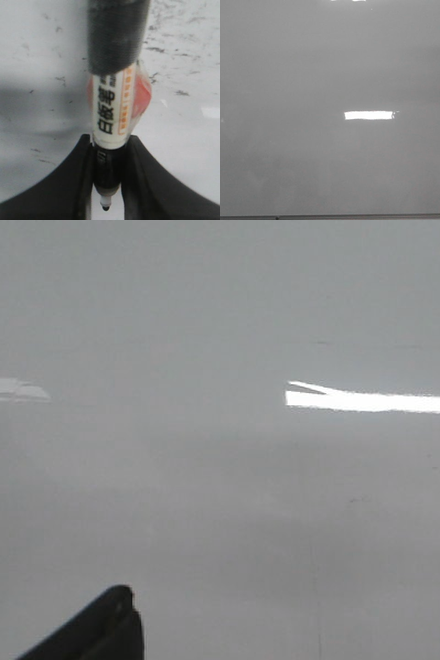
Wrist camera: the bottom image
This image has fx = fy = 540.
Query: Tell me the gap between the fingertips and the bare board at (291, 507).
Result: Approx. 9.1 inches.
